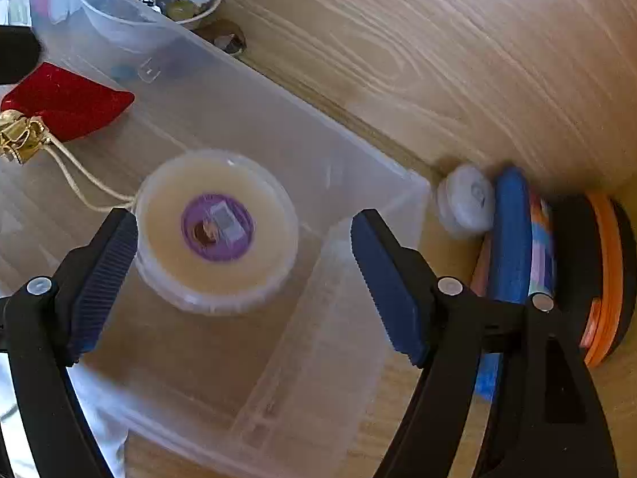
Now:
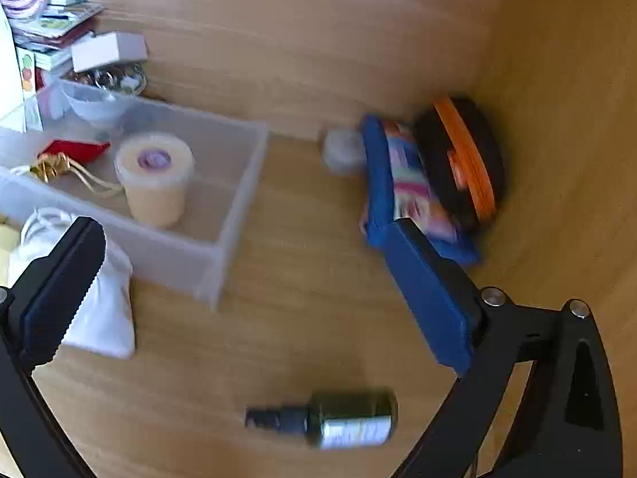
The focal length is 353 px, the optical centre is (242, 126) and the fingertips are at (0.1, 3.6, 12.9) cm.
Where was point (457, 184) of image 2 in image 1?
[583, 339]
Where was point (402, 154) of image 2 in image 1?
[542, 260]
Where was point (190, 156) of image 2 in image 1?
[292, 232]
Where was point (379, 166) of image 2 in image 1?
[513, 267]
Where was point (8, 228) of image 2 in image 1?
out of view
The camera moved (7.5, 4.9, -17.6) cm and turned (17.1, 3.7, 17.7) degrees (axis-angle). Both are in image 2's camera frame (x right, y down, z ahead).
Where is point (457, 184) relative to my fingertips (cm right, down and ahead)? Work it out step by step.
Match in image 1: (583, 339)
Lens distortion: too large to triangulate
Depth by eye: about 27.1 cm
Right of the camera: about 19.3 cm
Down from the camera: about 5.3 cm
From the fingertips = (right, down, depth) - fingertips = (19.3, 5.3, 27.1) - (0.1, 3.6, 12.9) = (19.2, 1.7, 14.2) cm
Would closing now pinch that exact spot? no
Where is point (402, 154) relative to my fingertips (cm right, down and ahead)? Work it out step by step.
Match in image 1: (542, 260)
Lens distortion: too large to triangulate
Depth by eye: about 34.1 cm
Right of the camera: about 16.7 cm
Down from the camera: about 3.0 cm
From the fingertips = (right, down, depth) - fingertips = (16.7, 3.0, 34.1) - (0.1, 3.6, 12.9) = (16.6, -0.6, 21.2) cm
Would closing now pinch that exact spot? no
